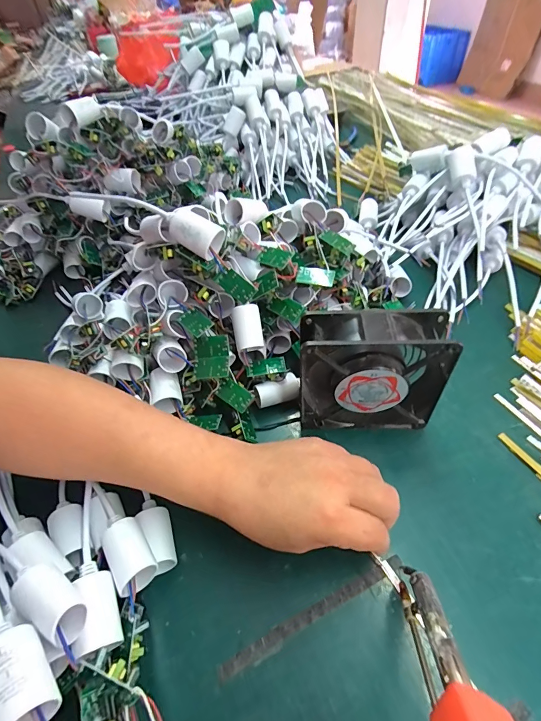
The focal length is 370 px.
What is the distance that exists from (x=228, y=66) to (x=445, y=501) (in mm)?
857

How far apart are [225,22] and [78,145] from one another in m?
0.489

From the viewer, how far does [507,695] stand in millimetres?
231

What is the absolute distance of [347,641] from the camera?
0.255 metres

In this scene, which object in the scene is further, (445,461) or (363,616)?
(445,461)

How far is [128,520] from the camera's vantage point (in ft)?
0.888

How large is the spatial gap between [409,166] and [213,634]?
0.634 meters

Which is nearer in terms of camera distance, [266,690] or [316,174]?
[266,690]

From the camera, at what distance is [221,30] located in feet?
2.417

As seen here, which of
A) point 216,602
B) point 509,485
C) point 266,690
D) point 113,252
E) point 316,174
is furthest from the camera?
point 316,174

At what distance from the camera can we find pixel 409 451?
13.58 inches

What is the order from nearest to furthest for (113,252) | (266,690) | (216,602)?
(266,690) → (216,602) → (113,252)

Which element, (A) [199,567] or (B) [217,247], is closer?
(A) [199,567]

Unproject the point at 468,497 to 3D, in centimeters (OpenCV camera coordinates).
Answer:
(16.7, 11.7, 31.4)

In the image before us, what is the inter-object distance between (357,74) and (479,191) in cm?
106.7

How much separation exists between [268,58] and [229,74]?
3.41 inches

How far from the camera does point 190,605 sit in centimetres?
27.4

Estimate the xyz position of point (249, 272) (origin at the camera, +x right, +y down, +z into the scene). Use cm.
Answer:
(-2.1, -9.0, 37.8)

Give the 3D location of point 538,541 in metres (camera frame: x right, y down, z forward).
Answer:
(0.207, 0.140, 0.287)

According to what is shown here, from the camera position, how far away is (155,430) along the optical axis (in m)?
0.271

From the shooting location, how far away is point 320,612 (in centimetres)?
26.4

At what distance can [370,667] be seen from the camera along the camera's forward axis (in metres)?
0.246

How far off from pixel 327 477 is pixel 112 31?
254.9cm
